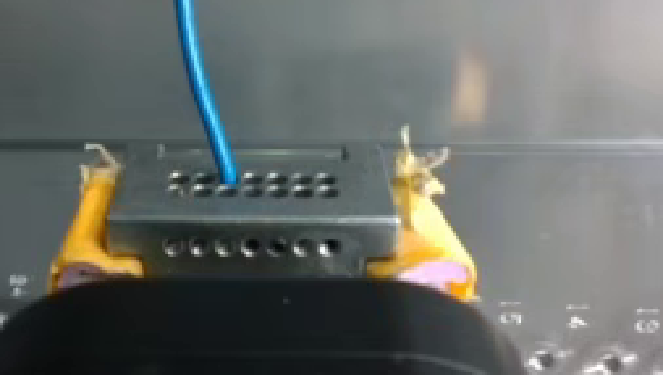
**Question:** depth from camera for the grey connector near [247, 195]
**Answer:** I'd estimate 11.9 cm.

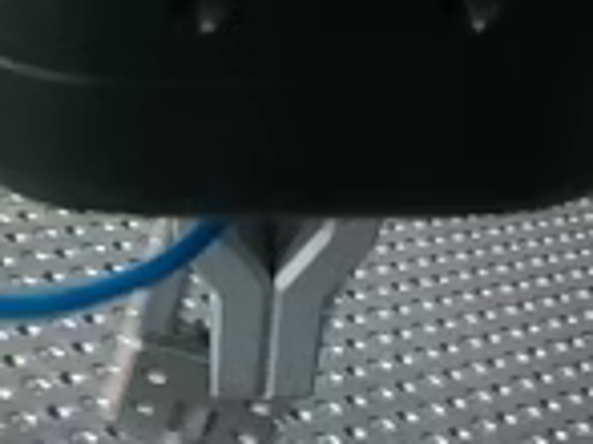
**Question:** depth from camera for pixel [478, 292]
**Answer:** I'd estimate 56.0 cm.

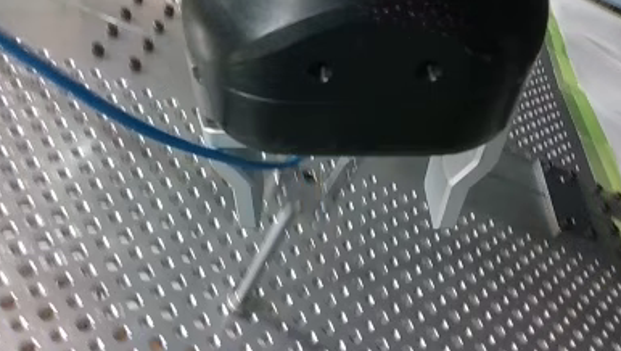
**Question:** depth from camera for the thin post near [264, 250]
**Answer:** I'd estimate 26.7 cm.

